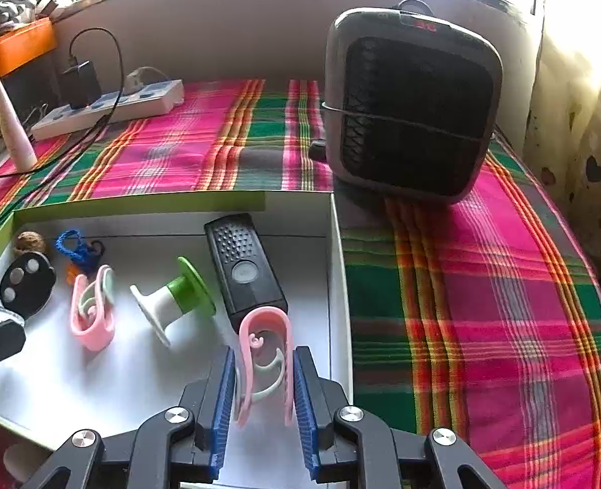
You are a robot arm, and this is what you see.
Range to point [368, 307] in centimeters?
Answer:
16.1cm.
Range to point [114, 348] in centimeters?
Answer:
13.3cm.
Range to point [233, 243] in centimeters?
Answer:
15.6cm.
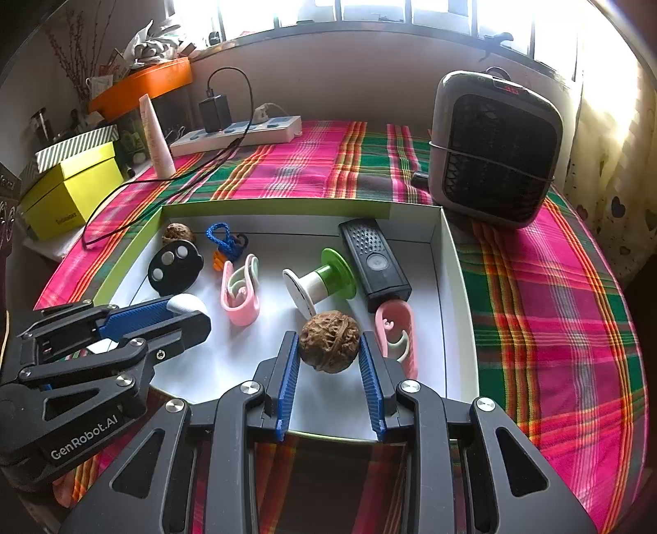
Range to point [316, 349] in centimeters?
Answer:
10.6cm.
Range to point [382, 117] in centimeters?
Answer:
44.5cm.
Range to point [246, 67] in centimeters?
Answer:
40.5cm.
